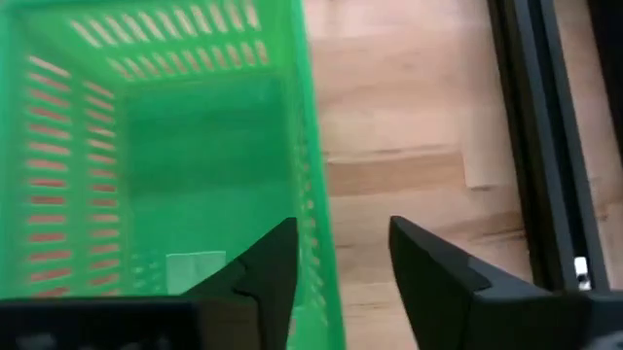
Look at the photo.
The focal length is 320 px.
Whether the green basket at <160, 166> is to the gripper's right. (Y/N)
N.

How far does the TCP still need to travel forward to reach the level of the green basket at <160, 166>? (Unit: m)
0.058

